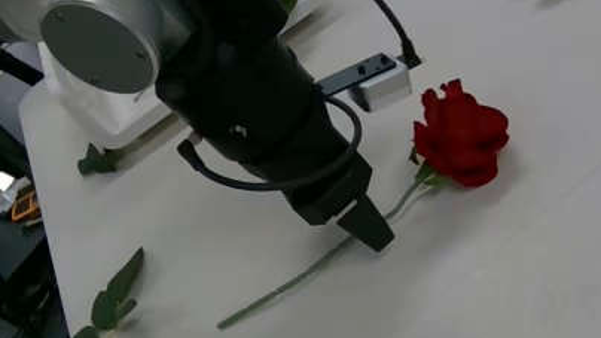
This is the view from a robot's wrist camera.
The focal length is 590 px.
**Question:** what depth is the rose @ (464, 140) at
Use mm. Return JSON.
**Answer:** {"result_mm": 481}

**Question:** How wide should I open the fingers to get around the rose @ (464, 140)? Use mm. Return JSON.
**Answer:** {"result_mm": 68}

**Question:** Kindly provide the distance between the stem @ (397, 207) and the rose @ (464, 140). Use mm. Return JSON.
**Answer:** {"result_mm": 86}

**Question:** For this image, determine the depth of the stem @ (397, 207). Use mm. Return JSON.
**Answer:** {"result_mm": 527}

